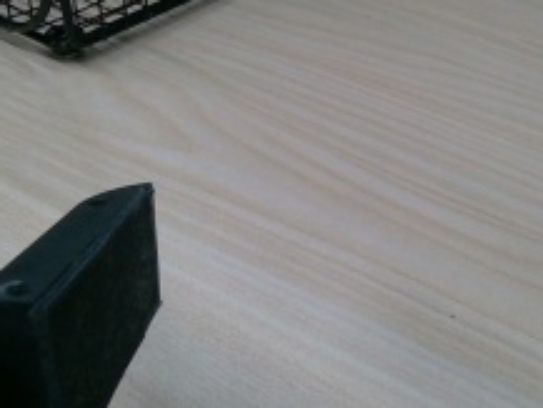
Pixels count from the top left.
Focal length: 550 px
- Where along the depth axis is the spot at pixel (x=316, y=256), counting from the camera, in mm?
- 163 millimeters
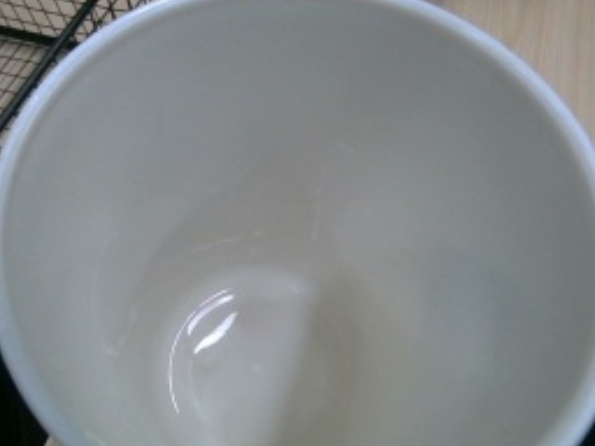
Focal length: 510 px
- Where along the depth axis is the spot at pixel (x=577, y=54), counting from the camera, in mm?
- 333 millimeters
